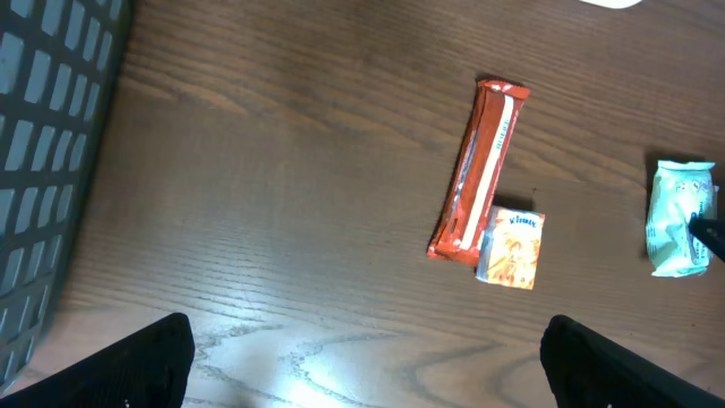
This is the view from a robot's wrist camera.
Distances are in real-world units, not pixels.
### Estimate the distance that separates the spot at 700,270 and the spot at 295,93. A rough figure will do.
47 centimeters

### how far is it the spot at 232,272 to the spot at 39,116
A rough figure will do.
18 centimeters

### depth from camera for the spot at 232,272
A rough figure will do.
33 centimeters

